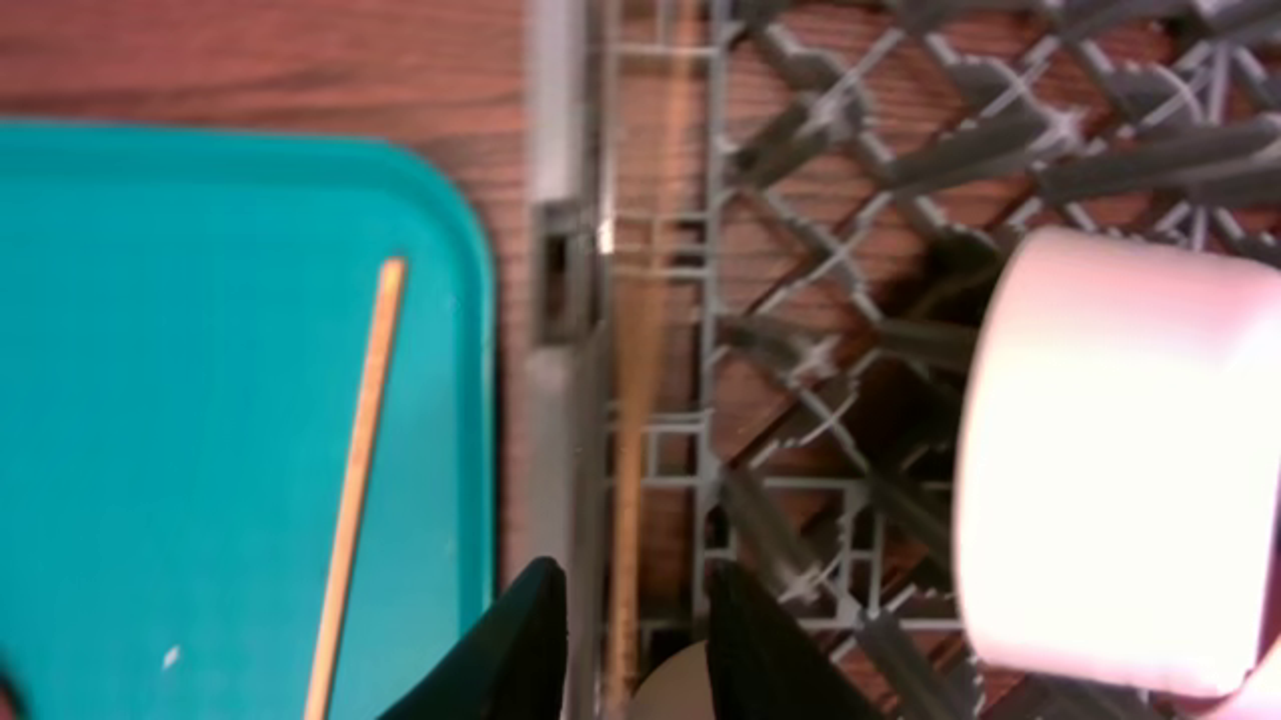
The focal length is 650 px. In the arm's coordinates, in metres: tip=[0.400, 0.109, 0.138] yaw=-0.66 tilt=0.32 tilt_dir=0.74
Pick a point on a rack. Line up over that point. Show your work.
Rack: pixel (561, 121)
Where the gripper would land: (615, 419)
Gap right in the picture ~ -0.012 m
Gap up in the picture ~ 0.078 m
Picture right, in the arm's axes = (cos(yaw), sin(yaw)) = (cos(-0.66), sin(-0.66)) = (0.790, -0.613)
Picture up, in the arm's axes = (-sin(yaw), cos(yaw)) = (0.613, 0.790)
Move = gap right * picture right + gap up * picture up = -0.012 * (0.790, -0.613) + 0.078 * (0.613, 0.790) = (0.038, 0.069) m
Target = tip + move = (0.400, 0.109) + (0.038, 0.069) = (0.438, 0.178) m
Length of the move = sqrt(0.038**2 + 0.069**2) = 0.079 m
Already lined up (within 0.02 m)? 0.079 >= 0.02, so no
